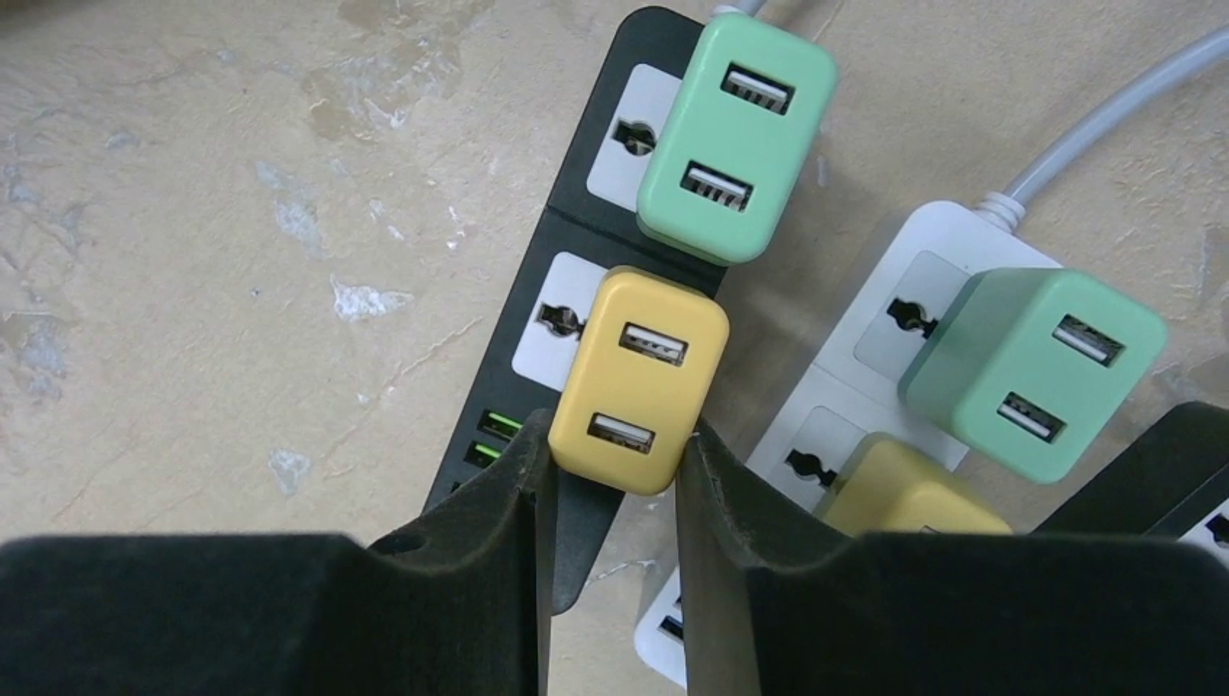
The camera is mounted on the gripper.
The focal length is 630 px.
Operator: With scissors working down from the picture's top, which of the black power strip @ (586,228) or the yellow square plastic USB plug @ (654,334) do they reach first?
(A) the yellow square plastic USB plug (B) the black power strip
Robot: B
Operator: Which is nearer to bumping into the bottom border of the picture: the yellow square plastic USB plug or the black power strip?
(A) the yellow square plastic USB plug (B) the black power strip
Robot: A
